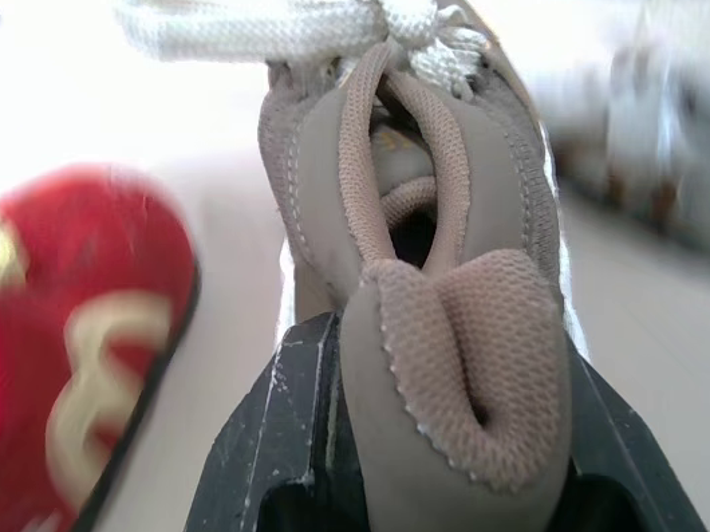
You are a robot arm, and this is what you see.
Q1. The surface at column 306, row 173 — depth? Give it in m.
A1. approximately 0.091 meters

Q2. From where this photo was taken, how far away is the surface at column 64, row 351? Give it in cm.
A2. approximately 12.5 centimeters

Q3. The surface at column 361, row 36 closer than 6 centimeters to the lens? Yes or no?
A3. no

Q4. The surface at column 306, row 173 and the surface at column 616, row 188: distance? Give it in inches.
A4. approximately 6.6 inches

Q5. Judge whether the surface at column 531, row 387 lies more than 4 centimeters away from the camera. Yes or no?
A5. yes

